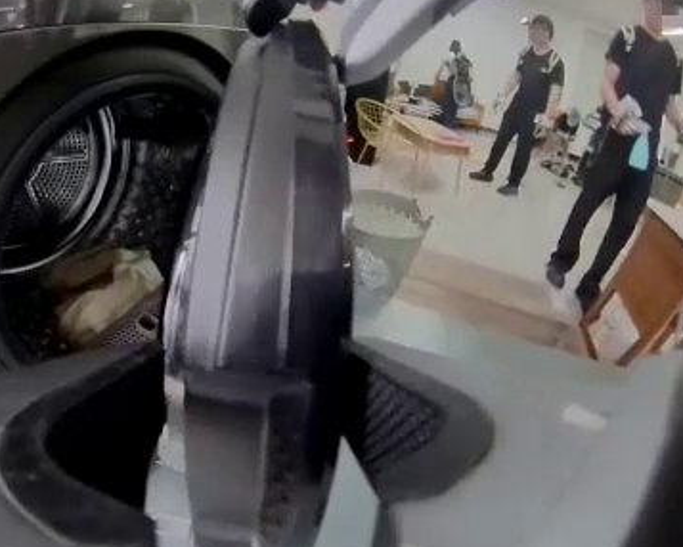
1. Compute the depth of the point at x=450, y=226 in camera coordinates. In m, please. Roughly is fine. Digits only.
2.0
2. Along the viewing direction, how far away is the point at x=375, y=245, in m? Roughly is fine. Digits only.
1.0
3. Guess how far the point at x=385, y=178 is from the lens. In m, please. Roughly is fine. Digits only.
2.5
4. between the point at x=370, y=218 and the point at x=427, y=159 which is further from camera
point at x=427, y=159
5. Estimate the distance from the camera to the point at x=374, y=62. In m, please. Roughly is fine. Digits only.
0.1
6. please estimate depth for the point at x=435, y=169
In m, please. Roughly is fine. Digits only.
2.6
